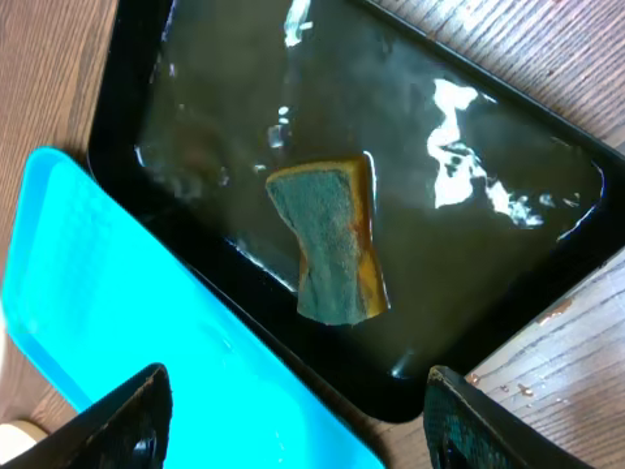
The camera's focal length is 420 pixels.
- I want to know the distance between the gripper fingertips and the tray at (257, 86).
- 20.3 cm
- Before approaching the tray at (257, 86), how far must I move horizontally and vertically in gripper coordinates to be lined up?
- left by 2.5 cm, up by 4.6 cm
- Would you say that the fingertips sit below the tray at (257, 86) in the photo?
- yes
